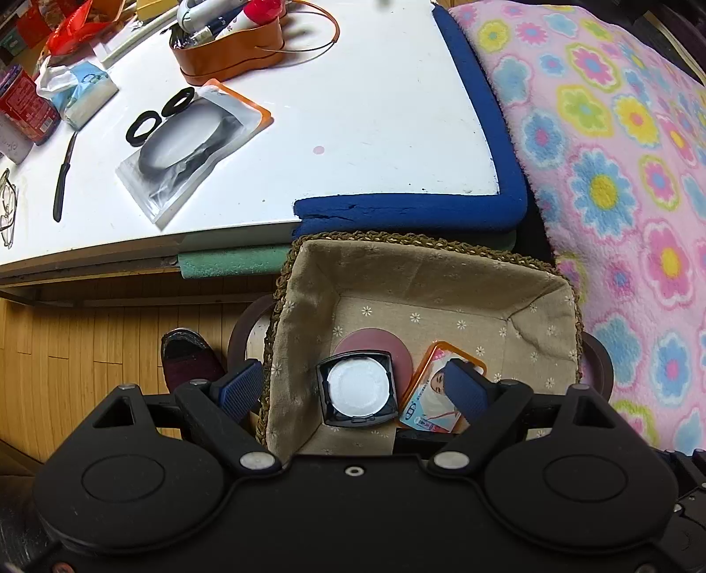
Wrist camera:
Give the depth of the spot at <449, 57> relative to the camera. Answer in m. About 0.324 m from the camera.
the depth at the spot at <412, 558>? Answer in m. About 0.037 m from the camera.
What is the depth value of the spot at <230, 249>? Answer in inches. It's 12.2 in away.
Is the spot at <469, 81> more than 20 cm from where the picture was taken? yes
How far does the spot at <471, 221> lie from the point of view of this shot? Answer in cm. About 26.5 cm from the camera.
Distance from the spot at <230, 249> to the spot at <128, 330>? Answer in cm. approx 40.8 cm
